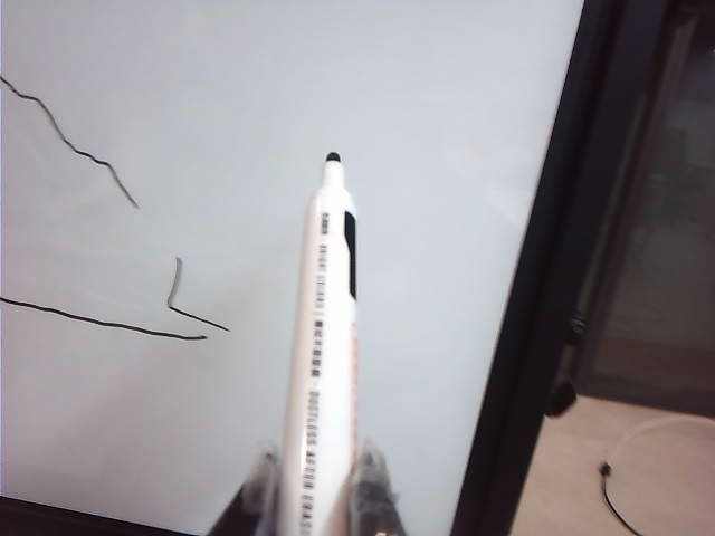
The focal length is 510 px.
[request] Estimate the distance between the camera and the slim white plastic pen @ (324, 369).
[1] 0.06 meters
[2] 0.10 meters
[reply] 2
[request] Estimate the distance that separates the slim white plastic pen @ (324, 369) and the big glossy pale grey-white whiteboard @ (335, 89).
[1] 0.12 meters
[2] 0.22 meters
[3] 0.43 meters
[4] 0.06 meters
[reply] 2
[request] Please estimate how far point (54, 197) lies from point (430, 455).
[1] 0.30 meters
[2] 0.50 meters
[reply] 1
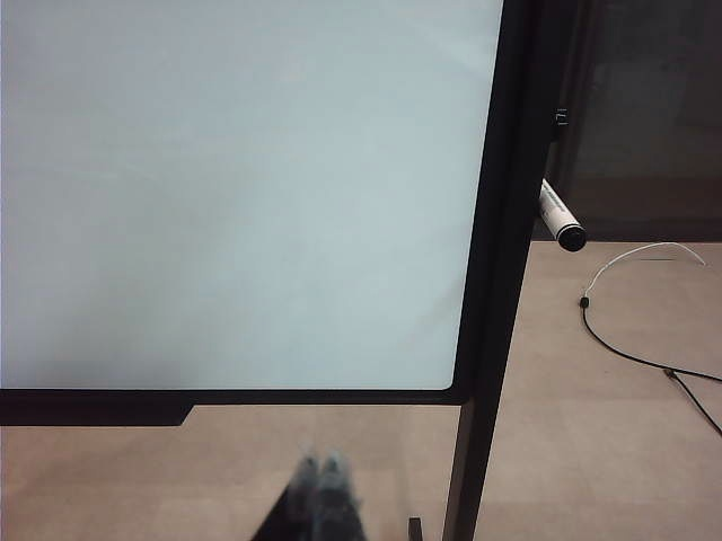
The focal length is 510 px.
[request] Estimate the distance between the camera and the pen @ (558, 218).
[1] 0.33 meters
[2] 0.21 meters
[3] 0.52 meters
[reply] 1
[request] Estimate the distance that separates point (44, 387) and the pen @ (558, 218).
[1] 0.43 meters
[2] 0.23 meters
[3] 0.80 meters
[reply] 1
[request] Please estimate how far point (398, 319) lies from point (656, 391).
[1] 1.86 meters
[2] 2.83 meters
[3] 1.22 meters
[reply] 3
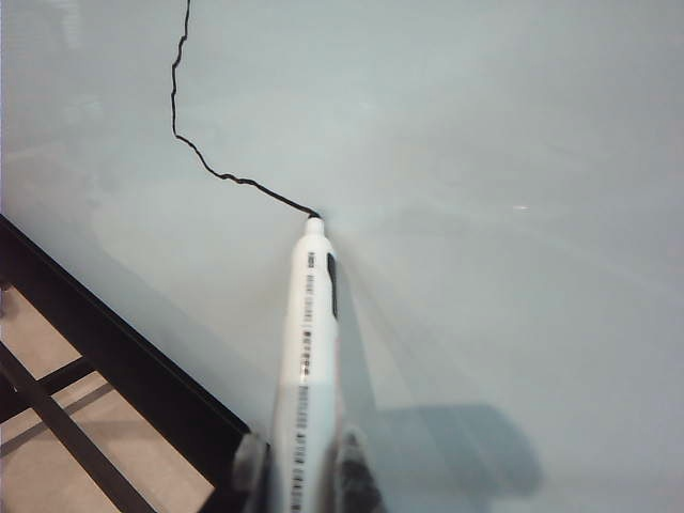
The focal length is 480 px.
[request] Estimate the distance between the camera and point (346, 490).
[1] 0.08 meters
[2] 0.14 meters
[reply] 1
